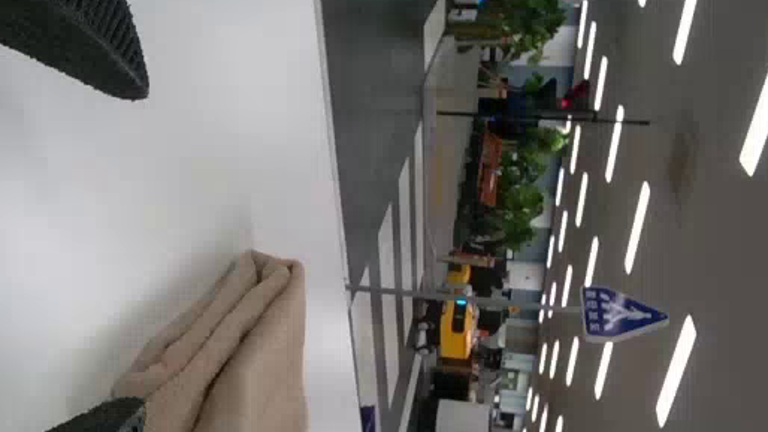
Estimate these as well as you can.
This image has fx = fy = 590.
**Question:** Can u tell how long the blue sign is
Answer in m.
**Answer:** approximately 0.49 m

